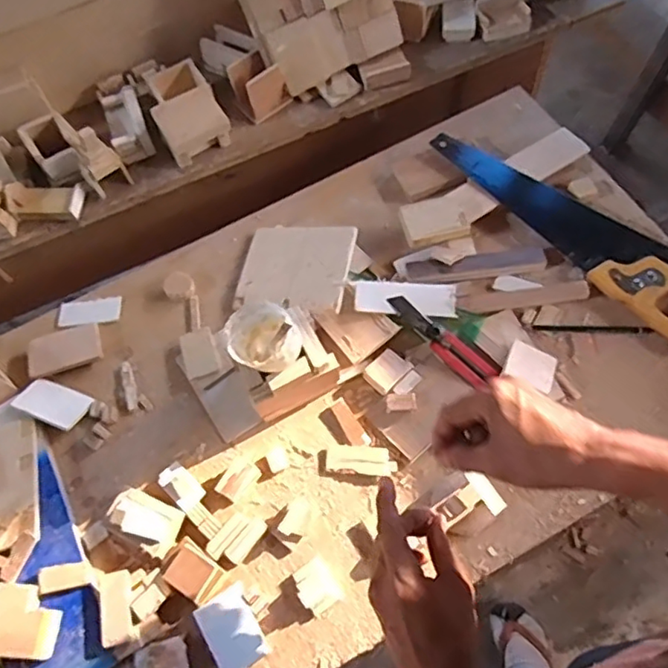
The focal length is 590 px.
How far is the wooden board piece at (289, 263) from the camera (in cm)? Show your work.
Edges: (242, 269), (349, 269)
Real size ≈ 13.4 cm
Size in the image = 349 − 242 = 107 px
Depth = focal length × real size ÷ size in the image = 590 × 13.4 ÷ 107 = 73.9 cm
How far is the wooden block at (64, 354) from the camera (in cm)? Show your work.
Edges: (27, 362), (101, 338)
Real size ≈ 9.5 cm
Size in the image = √((101 − 27)² + (362 − 338)²) = 78 px
Depth = focal length × real size ÷ size in the image = 590 × 9.5 ÷ 78 = 71.9 cm
